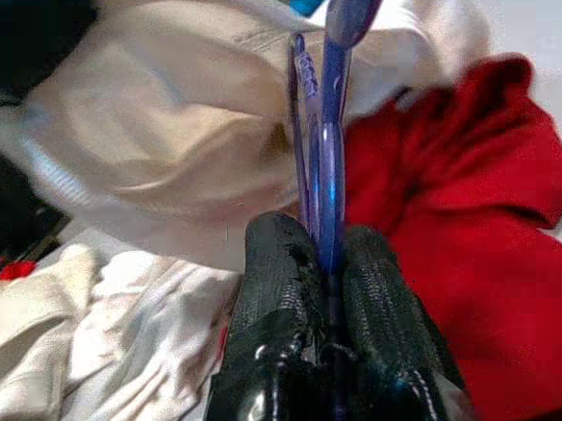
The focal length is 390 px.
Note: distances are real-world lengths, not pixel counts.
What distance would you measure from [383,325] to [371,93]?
0.189 meters

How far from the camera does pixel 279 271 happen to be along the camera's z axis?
0.068 metres

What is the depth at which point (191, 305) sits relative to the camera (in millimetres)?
280

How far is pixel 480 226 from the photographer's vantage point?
19.5cm

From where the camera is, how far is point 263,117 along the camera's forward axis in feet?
0.608

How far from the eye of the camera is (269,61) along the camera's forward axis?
0.163 m

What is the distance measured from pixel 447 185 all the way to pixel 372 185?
4.3cm

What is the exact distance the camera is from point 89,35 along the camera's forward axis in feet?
0.452

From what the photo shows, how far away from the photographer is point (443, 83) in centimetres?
24.5

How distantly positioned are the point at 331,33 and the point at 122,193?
0.122 meters

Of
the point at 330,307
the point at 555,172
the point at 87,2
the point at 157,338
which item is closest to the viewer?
the point at 330,307

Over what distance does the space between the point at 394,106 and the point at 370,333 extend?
0.712 ft

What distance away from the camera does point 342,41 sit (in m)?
0.072

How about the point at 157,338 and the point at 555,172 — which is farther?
the point at 157,338

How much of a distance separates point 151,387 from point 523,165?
0.255 metres

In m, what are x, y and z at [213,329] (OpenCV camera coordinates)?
(-0.048, 0.084, 0.278)

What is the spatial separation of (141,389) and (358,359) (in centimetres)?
22.7

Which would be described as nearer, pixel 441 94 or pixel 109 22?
pixel 109 22

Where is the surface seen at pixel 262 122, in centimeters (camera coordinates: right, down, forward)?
(-0.9, -4.3, 18.8)

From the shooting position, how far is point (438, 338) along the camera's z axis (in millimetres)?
62

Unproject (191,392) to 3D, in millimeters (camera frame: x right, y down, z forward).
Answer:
(-56, 114, 247)

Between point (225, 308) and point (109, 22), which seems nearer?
point (109, 22)

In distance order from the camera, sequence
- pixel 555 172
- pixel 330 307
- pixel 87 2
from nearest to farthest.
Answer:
pixel 330 307
pixel 87 2
pixel 555 172
